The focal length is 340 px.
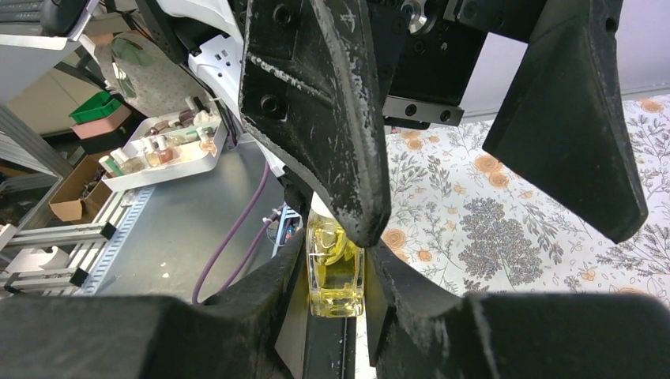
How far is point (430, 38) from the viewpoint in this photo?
153 mm

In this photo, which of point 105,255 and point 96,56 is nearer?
point 105,255

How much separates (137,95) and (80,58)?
1642 mm

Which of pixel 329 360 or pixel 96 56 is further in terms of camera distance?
pixel 96 56

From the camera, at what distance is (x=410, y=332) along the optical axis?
0.05 metres

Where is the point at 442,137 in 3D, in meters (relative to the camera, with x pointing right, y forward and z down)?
(0.203, 0.663, -0.108)

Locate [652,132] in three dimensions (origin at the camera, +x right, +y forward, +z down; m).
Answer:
(0.514, 0.553, -0.100)

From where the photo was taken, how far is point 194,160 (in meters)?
0.73

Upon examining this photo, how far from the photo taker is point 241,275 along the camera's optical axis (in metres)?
0.56

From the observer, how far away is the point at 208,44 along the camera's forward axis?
433 millimetres

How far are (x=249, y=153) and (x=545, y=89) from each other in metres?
0.71

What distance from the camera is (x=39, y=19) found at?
57.3 centimetres

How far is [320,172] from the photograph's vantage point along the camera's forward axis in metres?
0.10

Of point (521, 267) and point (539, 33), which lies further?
point (521, 267)

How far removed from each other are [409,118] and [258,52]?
0.08 metres

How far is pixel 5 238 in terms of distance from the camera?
2.418 feet

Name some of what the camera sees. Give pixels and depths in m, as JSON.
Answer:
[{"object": "green bin", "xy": [94, 106], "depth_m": 2.075}, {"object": "cardboard box", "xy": [76, 189], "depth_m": 2.001}]

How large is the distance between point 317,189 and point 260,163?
2.212 feet
